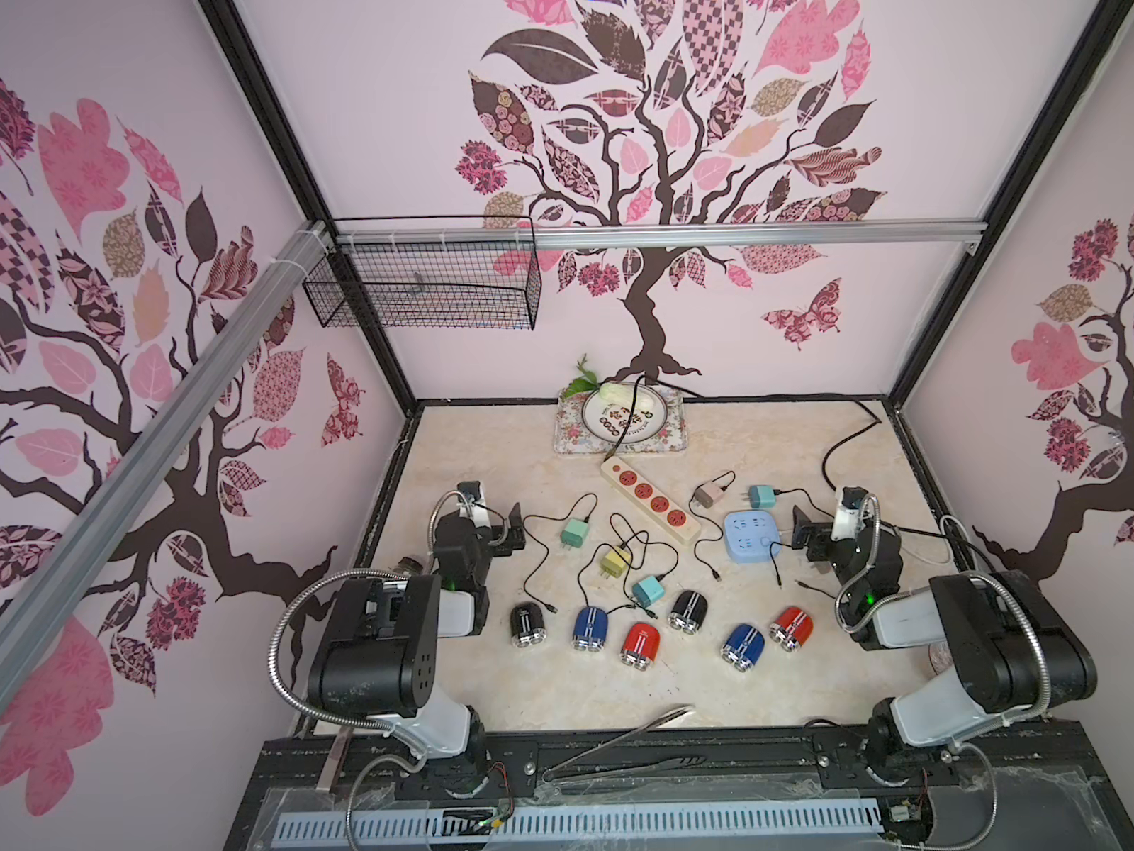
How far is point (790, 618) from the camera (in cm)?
87.2
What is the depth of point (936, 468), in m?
1.154
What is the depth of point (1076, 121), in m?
0.784
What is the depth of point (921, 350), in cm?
114.0
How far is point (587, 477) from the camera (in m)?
1.089
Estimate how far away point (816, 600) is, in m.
0.919
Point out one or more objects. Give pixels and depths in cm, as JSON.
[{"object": "floral rectangular tray", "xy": [571, 435], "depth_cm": 115.9}, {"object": "metal tongs", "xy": [658, 720], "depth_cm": 78.9}, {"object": "white slotted cable duct", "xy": [751, 815], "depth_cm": 71.9}, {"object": "black wire basket", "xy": [413, 273], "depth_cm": 95.6}, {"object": "thin black strip cable", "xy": [687, 396], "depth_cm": 125.2}, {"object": "green leaf sprig", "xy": [588, 383], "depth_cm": 121.1}]
